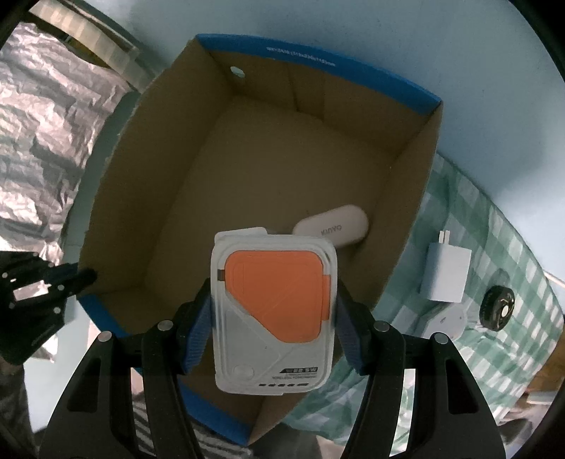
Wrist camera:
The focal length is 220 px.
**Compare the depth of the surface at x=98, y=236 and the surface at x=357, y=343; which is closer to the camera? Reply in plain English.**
Looks like the surface at x=357, y=343.

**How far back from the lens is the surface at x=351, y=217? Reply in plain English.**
About 191 millimetres.

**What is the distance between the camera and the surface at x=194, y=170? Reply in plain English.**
255 millimetres, roughly.

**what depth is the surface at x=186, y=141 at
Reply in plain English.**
I'd say 228 millimetres.

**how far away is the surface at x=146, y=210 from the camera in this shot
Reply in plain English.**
222 millimetres, roughly.

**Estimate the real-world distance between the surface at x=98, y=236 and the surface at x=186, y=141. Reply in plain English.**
Looks like 147 millimetres.

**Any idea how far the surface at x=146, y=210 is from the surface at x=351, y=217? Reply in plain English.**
I get 222 millimetres.

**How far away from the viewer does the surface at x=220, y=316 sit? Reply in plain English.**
About 96 millimetres from the camera.

